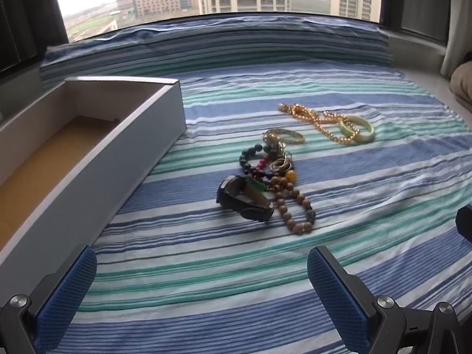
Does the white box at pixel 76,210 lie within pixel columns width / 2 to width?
No.
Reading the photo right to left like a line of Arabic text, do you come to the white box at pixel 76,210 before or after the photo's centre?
After.
